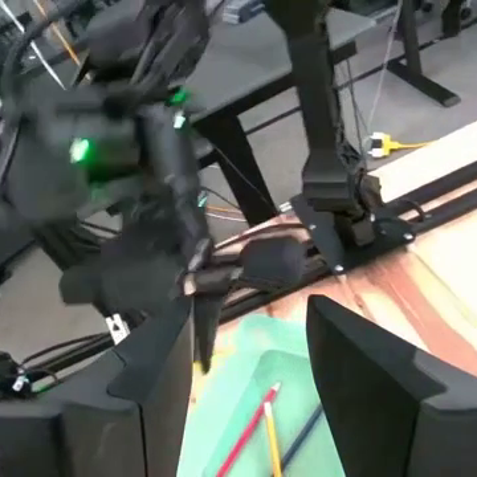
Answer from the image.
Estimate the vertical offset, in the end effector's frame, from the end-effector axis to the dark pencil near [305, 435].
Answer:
Move the gripper 32.6 cm down.
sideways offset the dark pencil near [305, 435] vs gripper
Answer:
Probably 9.2 cm right.
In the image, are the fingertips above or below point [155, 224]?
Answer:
In the image, the fingertips are below point [155, 224].
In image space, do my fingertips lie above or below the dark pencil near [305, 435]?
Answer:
The fingertips appear above the dark pencil near [305, 435] in the image.
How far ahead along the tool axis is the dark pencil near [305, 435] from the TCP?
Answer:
Roughly 28.3 cm.
